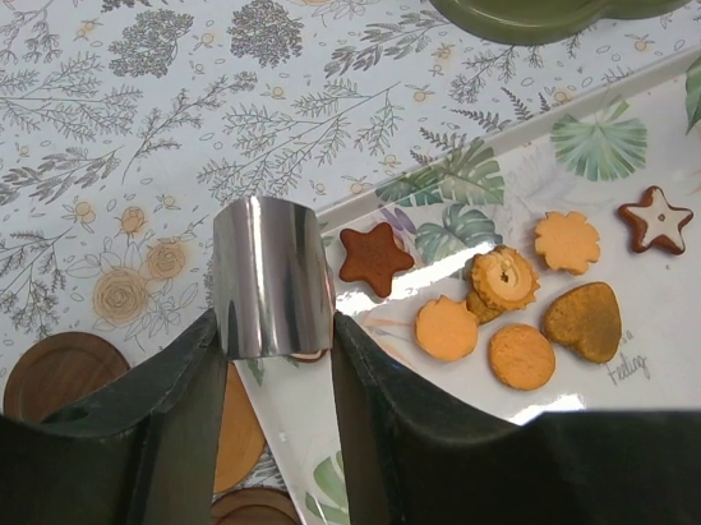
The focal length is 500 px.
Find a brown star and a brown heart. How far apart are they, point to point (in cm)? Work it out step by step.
Brown star: pixel (376, 258), depth ≈ 33.0 cm
Brown heart: pixel (582, 319), depth ≈ 32.2 cm
Difference across the image ≈ 13.9 cm
Depth difference = 33.0 - 32.2 = 0.8 cm
Straight-line distance = √(difference across the image² + depth difference²) = √(13.9² + 0.8²) = 13.9 cm
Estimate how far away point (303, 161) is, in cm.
37.0
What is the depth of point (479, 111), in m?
0.374
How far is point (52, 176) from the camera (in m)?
0.372
